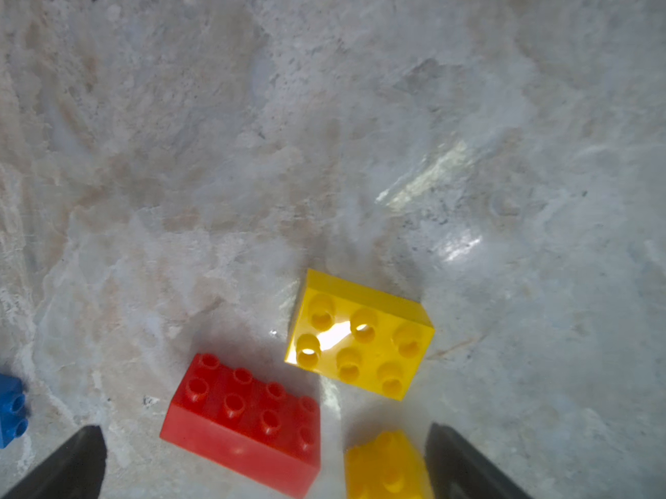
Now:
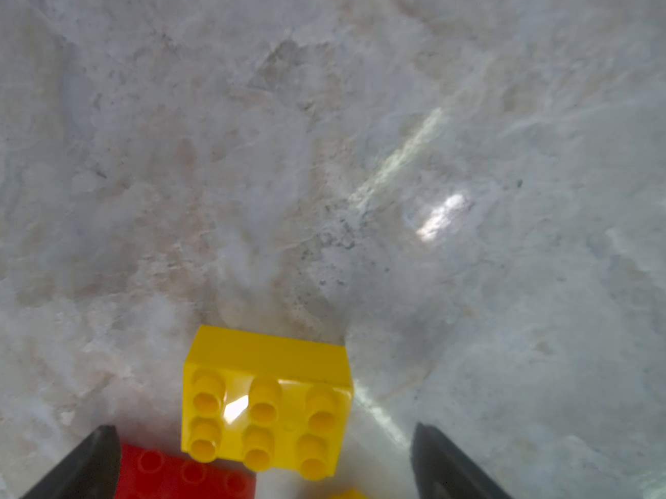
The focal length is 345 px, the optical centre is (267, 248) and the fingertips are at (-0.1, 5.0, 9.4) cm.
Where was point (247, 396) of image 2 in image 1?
[349, 322]
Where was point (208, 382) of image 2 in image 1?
[323, 306]
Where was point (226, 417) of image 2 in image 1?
[322, 341]
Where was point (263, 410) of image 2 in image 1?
[360, 336]
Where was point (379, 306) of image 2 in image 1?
[455, 275]
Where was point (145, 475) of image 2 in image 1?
[240, 384]
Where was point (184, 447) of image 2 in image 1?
[289, 358]
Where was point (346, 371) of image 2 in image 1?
[426, 318]
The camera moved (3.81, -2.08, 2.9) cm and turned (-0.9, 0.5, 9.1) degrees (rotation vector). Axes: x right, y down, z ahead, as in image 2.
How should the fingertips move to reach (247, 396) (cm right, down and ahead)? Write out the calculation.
Same point in image 1: (349, 322)
Lens distortion: small
With the camera's turn undone = (349, 322) rotated by (0.9, -0.5, -9.1) degrees = (356, 303)
Parallax in x = 356 - 247 = 109 px
Pixels from centre = 356 - 267 = 89 px
Depth = (focal length * move right - pixels from centre * move ahead) / parallax = (345 * 3.81 - 89 * 2.9) / 109 = (1314.45 - 258.1) / 109 = 1056.35 / 109 = 9.7 cm
Right of the camera ≈ -0.6 cm
Down from the camera ≈ 3.9 cm
Offset = (right, down, depth) - fingertips = (-0.6, 3.9, 9.7) - (-0.1, 5.0, 9.4) = (-0.5, -1.1, 0.3) cm
Would closing now pinch that exact spot? maybe
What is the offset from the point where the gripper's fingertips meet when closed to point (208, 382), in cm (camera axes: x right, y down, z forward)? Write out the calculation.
Same point in image 1: (323, 306)
Lens distortion: small
With the camera's turn undone = (323, 306) rotated by (0.9, -0.5, -9.1) degrees = (328, 291)
Parallax in x = 328 - 208 = 120 px
Pixels from centre = 328 - 267 = 61 px
Depth = (focal length * move right - pixels from centre * move ahead) / parallax = (345 * 3.81 - 61 * 2.9) / 120 = (1314.45 - 176.9) / 120 = 1137.55 / 120 = 9.5 cm
Right of the camera ≈ -1.6 cm
Down from the camera ≈ 3.4 cm
Offset = (right, down, depth) - fingertips = (-1.6, 3.4, 9.5) - (-0.1, 5.0, 9.4) = (-1.5, -1.6, 0.1) cm
Would closing now pinch that exact spot? maybe
